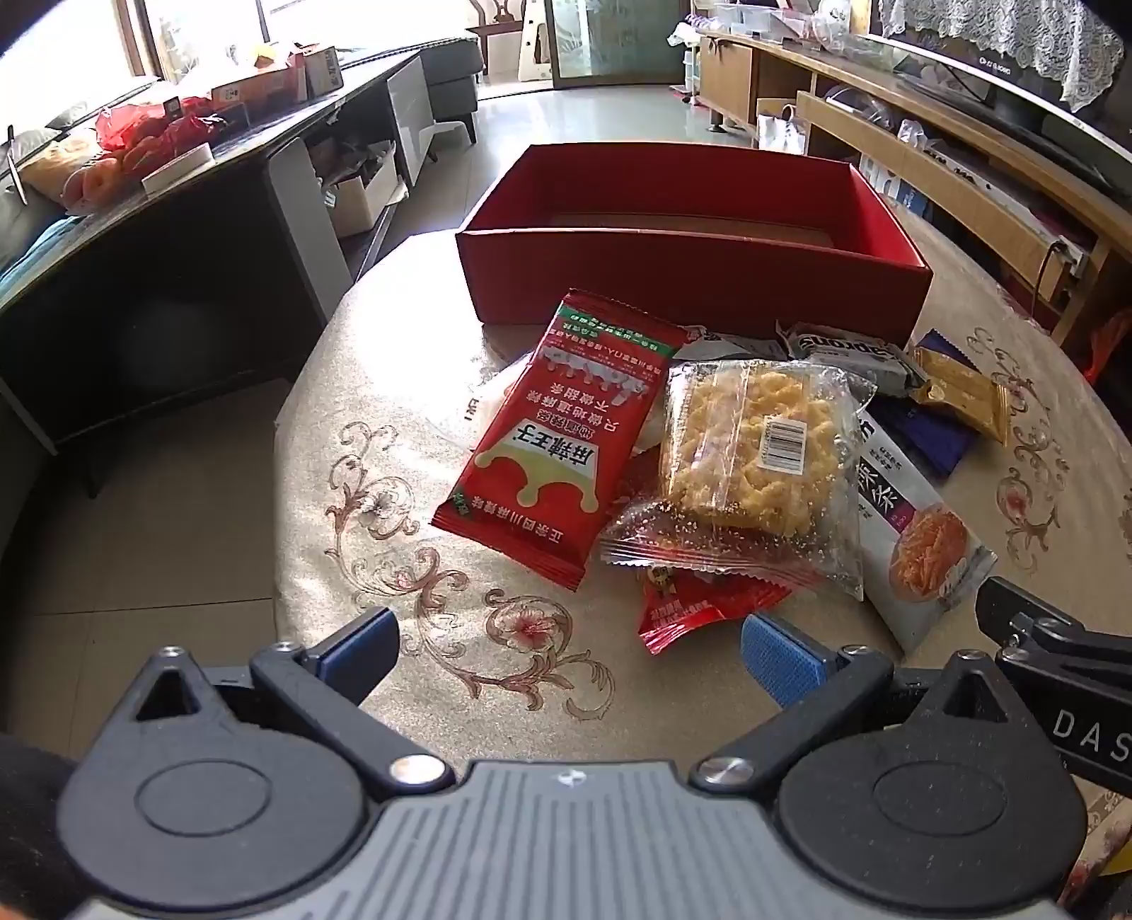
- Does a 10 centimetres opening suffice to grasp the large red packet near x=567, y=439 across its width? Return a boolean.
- true
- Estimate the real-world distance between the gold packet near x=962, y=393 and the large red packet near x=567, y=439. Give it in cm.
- 22.5 centimetres
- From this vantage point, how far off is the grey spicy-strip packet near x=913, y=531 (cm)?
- 18.9 centimetres
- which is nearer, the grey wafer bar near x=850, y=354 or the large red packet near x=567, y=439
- the large red packet
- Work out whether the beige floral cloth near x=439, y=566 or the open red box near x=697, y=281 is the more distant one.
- the open red box
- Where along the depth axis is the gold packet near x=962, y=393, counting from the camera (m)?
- 0.231 metres
